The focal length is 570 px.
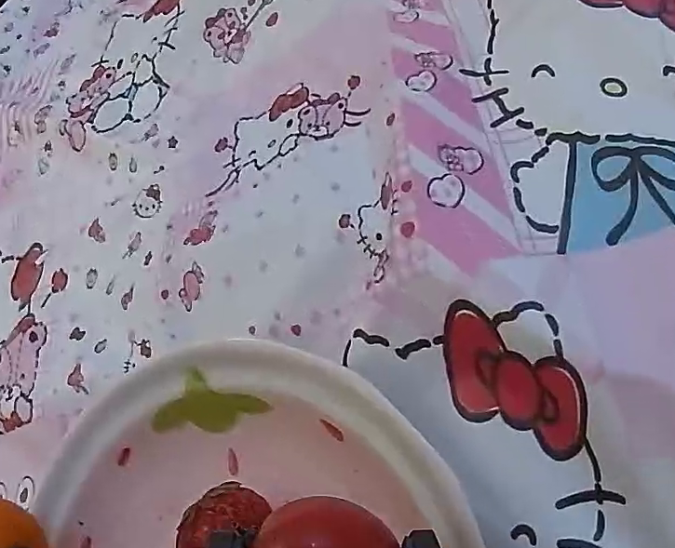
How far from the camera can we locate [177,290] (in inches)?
8.70

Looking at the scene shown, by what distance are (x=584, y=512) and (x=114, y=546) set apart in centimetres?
17.7

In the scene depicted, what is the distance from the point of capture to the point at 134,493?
0.663 feet

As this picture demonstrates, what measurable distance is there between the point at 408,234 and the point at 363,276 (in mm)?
20

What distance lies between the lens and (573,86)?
172 mm

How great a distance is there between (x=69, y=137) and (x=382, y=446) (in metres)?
0.295

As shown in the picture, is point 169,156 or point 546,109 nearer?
point 546,109

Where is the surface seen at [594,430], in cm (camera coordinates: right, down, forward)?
(6.4, 3.6, 12.7)

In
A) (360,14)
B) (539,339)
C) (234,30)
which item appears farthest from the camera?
(234,30)

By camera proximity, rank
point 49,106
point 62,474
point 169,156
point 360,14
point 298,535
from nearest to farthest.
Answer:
point 298,535
point 62,474
point 360,14
point 169,156
point 49,106

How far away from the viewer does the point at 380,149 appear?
0.657ft

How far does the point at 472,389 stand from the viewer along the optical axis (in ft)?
0.487

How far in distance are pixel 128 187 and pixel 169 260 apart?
72 mm

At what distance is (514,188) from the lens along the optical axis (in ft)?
0.541

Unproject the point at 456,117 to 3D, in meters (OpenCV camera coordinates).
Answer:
(0.040, -0.054, 0.188)

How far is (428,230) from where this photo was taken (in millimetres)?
164

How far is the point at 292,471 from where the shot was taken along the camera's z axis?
0.177 m

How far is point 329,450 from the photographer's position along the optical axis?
0.168 m

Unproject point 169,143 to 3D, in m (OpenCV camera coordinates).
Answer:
(-0.084, -0.069, 0.281)

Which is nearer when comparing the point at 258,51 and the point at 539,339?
the point at 539,339

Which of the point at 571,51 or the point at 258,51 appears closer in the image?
the point at 571,51

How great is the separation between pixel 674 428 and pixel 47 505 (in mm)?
226

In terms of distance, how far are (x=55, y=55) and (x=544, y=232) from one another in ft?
1.402
